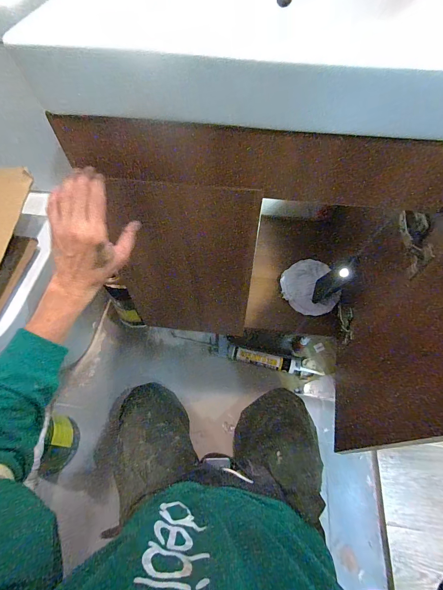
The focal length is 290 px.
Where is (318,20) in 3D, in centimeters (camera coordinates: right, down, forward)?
(15.1, -42.9, 45.3)

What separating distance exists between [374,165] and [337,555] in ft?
3.098

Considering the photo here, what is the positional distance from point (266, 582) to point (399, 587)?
0.521 metres

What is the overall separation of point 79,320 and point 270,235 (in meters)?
0.714

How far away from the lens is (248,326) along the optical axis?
96.9 cm

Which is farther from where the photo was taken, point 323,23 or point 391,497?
point 391,497

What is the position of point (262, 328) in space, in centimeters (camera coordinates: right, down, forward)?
(13.7, 11.0, 96.3)

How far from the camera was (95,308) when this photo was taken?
1054 mm

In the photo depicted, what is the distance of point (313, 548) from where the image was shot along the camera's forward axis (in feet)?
1.573

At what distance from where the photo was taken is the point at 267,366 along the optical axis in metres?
0.953

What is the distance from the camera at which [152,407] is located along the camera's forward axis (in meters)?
0.767

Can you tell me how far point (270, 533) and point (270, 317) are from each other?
0.577 meters

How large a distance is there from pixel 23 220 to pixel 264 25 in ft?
1.899

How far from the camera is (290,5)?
45.1cm

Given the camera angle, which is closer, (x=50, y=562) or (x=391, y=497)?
(x=50, y=562)

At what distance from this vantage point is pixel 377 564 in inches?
28.79

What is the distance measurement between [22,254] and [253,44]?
59.3 cm

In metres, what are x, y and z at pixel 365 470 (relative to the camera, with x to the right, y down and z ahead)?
(0.412, 0.503, 0.833)

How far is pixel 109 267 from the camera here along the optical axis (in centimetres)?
39.4

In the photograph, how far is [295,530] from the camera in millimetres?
488

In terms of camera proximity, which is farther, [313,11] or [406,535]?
[406,535]

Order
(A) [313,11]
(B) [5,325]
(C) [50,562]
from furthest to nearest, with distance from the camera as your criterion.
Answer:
(B) [5,325]
(A) [313,11]
(C) [50,562]

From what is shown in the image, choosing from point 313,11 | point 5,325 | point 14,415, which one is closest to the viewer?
point 14,415
